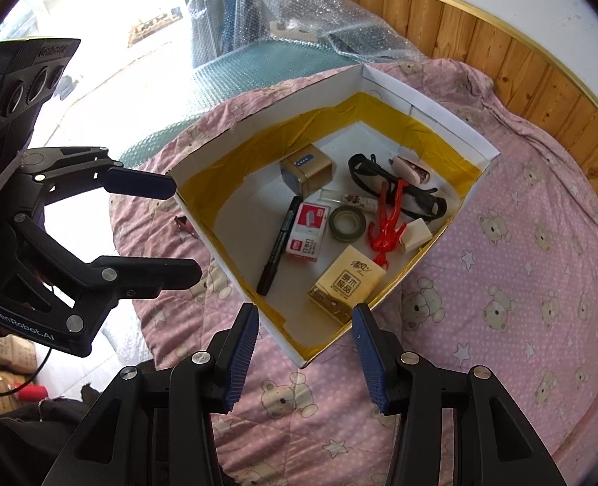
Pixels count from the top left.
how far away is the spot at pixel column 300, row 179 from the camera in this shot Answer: 302 millimeters
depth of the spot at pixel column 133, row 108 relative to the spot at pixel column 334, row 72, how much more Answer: 131 millimeters
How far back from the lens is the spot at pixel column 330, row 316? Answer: 274 millimeters
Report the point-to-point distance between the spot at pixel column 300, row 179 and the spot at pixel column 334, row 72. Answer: 295 millimeters
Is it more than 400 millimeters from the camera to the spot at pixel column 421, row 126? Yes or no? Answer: no
